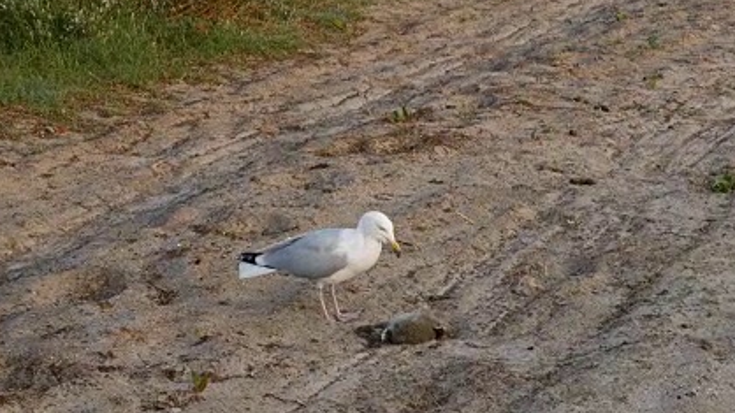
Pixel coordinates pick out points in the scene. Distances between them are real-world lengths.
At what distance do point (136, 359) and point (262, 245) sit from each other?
1356 mm

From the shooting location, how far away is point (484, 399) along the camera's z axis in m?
5.75

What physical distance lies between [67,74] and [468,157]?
2807 mm

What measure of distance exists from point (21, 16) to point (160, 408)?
523 cm

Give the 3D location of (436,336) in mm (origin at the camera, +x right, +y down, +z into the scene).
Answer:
(264, 495, 6348)

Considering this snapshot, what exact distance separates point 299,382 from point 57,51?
4.91 m

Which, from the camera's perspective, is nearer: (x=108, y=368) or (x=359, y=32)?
(x=108, y=368)

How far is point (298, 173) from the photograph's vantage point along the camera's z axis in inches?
328

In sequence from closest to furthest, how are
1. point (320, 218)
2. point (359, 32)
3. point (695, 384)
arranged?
1. point (695, 384)
2. point (320, 218)
3. point (359, 32)

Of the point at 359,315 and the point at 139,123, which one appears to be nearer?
the point at 359,315

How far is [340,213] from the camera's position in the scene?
7.73 m

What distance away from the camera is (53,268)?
7.09 meters

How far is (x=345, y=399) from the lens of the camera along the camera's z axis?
5.80m

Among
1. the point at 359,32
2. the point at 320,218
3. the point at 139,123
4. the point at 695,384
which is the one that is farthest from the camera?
the point at 359,32

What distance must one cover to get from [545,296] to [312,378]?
1.23m

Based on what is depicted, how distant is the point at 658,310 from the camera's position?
21.3 feet

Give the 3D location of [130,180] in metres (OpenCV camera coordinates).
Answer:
(-1.19, -0.13, 8.39)

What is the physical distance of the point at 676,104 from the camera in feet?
32.0

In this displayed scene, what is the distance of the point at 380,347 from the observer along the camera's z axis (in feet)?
20.6

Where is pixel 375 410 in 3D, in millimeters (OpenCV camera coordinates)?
(27, 698, 5715)

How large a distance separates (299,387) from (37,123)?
12.9 ft

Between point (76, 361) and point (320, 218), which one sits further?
point (320, 218)

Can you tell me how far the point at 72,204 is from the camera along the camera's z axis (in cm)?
802
